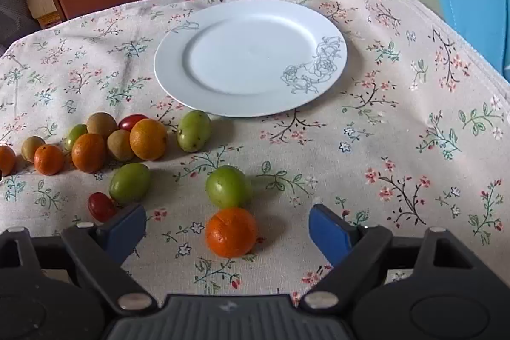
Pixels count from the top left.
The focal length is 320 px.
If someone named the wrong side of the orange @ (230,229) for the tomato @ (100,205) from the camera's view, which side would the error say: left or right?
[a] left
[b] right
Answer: [b] right
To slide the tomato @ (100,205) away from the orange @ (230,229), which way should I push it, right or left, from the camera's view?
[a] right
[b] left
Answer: [b] left
